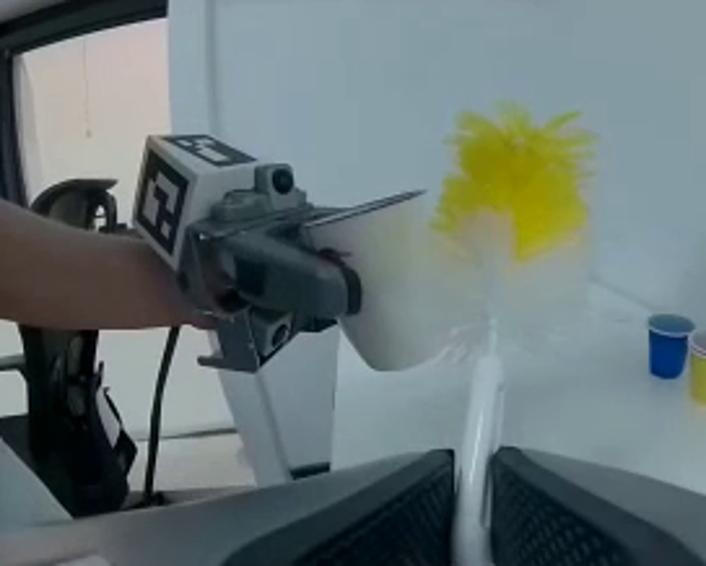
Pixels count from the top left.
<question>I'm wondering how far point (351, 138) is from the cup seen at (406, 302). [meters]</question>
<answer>0.952</answer>
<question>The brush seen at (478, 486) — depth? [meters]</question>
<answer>0.101</answer>
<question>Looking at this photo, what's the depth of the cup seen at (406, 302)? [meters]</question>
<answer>0.204</answer>
